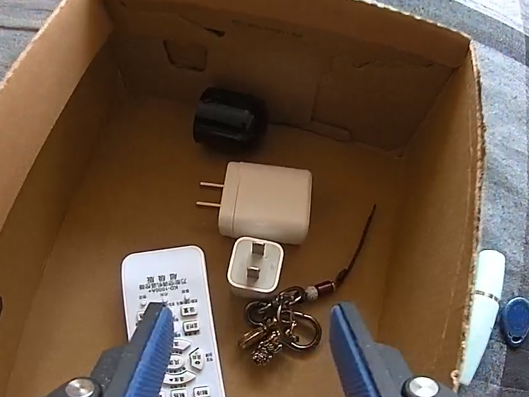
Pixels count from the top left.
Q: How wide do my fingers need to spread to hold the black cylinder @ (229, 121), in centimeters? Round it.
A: 4 cm
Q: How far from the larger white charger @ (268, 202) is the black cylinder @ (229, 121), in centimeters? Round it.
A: 6 cm
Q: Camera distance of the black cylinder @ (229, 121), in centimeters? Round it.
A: 23 cm
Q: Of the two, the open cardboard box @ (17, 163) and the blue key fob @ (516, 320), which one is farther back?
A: the blue key fob
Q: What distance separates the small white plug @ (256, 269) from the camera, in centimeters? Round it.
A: 20 cm
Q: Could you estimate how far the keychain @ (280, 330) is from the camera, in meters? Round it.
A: 0.21 m
